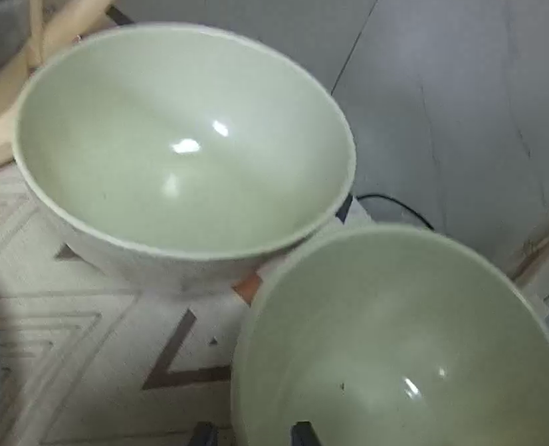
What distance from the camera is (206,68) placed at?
0.26 metres

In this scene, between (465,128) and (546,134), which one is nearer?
(546,134)

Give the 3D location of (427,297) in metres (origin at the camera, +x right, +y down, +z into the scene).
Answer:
(0.069, 0.032, 0.213)

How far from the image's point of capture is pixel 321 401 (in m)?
0.21

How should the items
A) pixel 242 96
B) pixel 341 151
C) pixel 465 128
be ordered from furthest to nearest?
pixel 465 128 > pixel 242 96 > pixel 341 151

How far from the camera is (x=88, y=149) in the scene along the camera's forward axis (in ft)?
0.80

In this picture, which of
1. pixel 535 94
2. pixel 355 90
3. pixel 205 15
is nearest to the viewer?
pixel 205 15

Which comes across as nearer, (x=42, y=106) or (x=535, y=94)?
(x=42, y=106)

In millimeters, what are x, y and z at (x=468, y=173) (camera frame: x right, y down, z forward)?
(340, -98, 831)

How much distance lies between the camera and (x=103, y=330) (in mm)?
210

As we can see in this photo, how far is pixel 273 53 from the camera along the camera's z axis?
253 millimetres

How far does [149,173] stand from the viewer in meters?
0.27

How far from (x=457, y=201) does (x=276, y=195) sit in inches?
27.52

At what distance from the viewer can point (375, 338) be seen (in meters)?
0.22

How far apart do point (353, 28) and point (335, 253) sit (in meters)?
0.75

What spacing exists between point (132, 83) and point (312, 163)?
103mm

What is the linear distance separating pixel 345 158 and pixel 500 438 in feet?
0.47

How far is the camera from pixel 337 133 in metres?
0.23

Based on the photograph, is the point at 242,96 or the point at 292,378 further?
the point at 242,96

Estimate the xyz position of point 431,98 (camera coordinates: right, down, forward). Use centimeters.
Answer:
(27.3, -22.7, 82.4)

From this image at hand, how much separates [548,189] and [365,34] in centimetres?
41.7

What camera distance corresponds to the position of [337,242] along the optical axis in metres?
0.19

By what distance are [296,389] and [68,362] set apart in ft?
0.33
